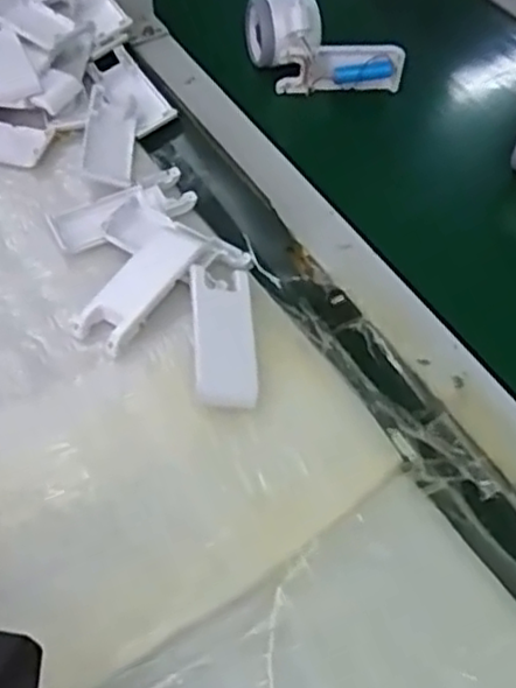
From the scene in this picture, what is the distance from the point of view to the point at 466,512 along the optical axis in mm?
445

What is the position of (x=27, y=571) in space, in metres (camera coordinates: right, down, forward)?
(-0.122, 0.121, 0.404)

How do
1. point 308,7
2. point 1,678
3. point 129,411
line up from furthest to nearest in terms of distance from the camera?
point 308,7
point 129,411
point 1,678

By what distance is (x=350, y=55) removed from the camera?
2.122ft

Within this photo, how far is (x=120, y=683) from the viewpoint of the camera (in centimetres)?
37.8

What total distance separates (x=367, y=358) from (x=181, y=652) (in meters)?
0.215

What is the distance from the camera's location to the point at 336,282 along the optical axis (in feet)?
1.775

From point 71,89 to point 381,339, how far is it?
12.67 inches

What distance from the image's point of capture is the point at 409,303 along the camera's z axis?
52.9 centimetres

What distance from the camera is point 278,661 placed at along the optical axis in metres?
0.390

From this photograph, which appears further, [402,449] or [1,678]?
[402,449]

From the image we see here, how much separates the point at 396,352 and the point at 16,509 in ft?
0.829

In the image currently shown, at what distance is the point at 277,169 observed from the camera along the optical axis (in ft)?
1.936

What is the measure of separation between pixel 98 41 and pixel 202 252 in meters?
0.260

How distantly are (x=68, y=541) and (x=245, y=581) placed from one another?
98mm

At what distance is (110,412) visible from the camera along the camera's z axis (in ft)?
1.510

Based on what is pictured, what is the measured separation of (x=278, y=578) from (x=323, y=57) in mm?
435

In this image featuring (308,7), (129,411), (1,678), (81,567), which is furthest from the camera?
(308,7)

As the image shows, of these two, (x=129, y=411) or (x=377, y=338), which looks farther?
(x=377, y=338)

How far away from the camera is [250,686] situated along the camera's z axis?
383 millimetres

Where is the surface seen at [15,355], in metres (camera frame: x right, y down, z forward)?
(-0.156, 0.007, 0.488)

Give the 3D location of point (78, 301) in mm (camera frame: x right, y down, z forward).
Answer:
(-119, -28, 506)
